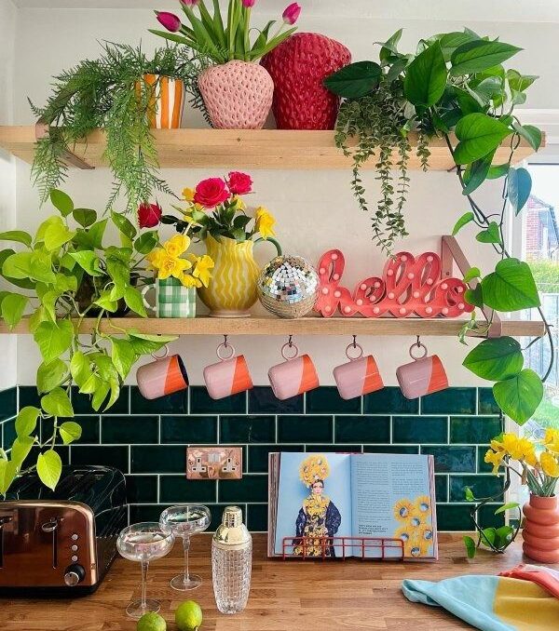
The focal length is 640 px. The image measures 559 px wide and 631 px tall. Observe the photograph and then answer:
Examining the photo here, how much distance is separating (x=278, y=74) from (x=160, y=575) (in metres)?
1.21

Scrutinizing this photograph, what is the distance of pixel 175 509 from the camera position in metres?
1.55

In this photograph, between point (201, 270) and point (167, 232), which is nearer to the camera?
point (201, 270)

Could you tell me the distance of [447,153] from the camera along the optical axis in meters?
1.51

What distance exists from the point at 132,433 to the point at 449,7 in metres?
1.42

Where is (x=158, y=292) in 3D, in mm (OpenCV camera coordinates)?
(-278, -53, 1468)

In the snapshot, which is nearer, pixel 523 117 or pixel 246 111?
pixel 246 111

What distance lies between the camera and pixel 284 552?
159 centimetres

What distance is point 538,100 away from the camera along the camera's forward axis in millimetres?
1766

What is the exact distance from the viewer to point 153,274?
172 centimetres

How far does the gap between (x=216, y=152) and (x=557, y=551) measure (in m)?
1.29

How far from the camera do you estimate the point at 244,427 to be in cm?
176

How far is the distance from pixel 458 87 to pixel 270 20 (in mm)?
601

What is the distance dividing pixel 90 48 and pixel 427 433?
4.57ft

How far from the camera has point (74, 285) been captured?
56.2 inches

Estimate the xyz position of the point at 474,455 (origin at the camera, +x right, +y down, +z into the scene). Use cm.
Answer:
(54, 39, 177)

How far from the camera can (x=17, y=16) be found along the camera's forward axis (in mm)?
1701

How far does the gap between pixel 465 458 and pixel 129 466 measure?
93cm

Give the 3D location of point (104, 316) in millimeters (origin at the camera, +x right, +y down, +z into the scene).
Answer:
(-411, 3, 1495)

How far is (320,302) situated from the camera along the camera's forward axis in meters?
1.58
